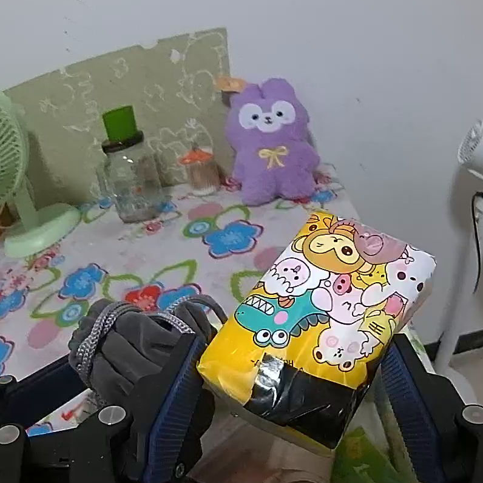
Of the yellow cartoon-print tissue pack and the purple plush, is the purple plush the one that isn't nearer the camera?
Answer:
yes
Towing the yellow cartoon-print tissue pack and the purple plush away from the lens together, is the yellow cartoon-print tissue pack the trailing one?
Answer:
yes
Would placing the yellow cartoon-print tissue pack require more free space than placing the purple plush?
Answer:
no
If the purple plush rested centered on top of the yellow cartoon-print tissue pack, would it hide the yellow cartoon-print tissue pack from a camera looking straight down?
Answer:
yes
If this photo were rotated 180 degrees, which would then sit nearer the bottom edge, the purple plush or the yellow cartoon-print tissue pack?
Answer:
the purple plush
